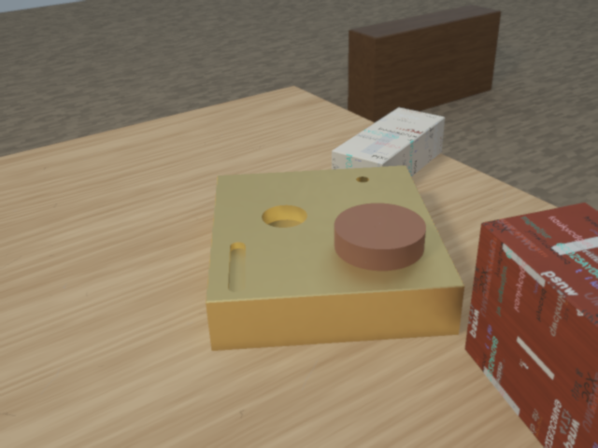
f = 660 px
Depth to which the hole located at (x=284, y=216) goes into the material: 1.0 cm
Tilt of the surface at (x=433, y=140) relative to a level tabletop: 90 deg
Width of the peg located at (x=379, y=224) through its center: 4.8 cm
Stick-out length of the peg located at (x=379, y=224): 1.3 cm
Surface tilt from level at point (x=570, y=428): 90 deg
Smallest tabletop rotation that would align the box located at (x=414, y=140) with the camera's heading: 36 deg
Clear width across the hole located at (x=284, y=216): 2.7 cm
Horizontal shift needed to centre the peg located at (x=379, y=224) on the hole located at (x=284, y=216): 6.2 cm
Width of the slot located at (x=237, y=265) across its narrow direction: 0.8 cm
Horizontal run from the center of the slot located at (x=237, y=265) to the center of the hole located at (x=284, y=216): 5.6 cm
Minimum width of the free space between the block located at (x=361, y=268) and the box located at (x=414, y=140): 0.5 cm
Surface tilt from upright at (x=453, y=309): 0 deg
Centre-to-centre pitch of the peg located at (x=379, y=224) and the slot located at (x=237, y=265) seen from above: 7.6 cm
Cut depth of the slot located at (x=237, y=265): 0.4 cm
